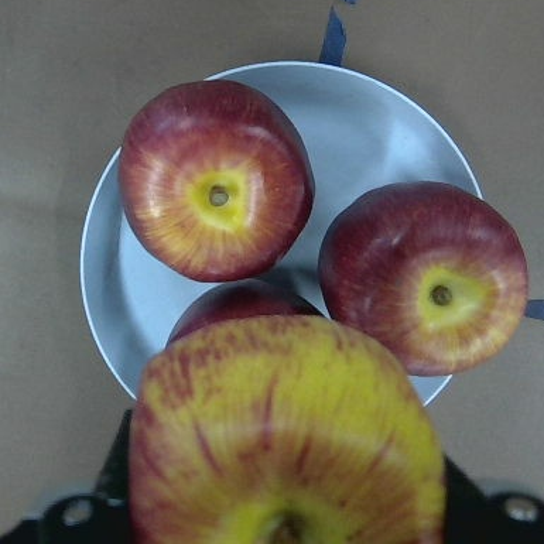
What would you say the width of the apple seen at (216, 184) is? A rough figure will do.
7 cm
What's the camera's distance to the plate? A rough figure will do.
30 cm
